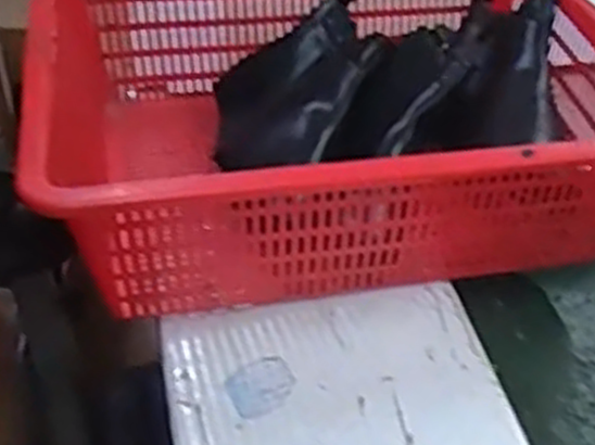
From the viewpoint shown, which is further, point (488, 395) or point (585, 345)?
point (585, 345)

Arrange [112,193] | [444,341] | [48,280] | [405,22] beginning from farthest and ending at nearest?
[405,22]
[48,280]
[444,341]
[112,193]

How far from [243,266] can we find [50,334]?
25.6cm

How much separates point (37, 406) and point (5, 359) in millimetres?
53

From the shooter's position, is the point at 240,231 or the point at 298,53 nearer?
the point at 240,231

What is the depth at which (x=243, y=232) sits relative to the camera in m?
0.610

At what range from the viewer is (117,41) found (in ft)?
2.830

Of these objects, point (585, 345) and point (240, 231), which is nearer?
point (240, 231)

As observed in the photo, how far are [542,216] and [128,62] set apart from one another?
17.31 inches

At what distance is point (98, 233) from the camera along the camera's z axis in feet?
1.916

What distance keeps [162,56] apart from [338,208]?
35.6 cm

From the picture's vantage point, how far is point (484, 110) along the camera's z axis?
0.774 m

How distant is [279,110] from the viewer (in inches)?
31.59

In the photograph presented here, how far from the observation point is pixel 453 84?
77.6 cm

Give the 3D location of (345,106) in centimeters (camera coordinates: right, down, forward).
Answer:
(4.3, -10.2, 77.6)

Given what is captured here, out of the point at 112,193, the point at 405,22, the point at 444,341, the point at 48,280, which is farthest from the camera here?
the point at 405,22

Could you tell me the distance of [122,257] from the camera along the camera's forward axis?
61.3 centimetres

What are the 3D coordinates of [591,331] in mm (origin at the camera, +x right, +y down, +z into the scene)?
(250, 92, 716)

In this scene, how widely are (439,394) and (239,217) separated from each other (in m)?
0.189

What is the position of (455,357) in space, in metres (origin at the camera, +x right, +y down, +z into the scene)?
(0.118, 0.101, 0.637)

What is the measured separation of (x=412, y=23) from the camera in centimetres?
89.7

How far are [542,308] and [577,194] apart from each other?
5.28 inches

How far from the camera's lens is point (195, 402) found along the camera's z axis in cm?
61.7
